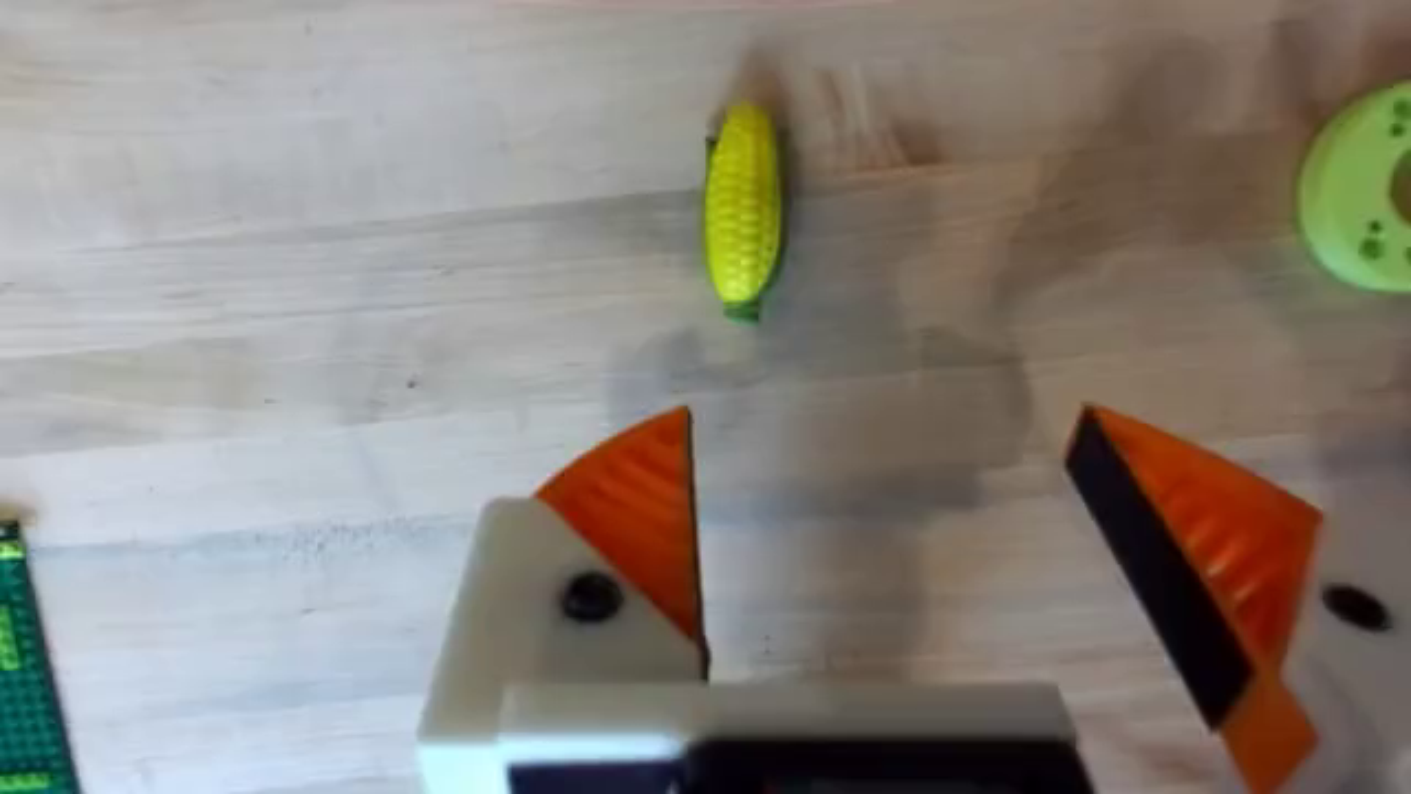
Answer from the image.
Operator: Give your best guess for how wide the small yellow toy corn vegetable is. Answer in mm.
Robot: approximately 32 mm
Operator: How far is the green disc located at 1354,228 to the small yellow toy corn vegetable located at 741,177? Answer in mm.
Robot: approximately 258 mm
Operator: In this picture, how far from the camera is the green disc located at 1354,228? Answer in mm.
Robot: approximately 336 mm
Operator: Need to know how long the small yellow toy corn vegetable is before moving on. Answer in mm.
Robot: approximately 89 mm
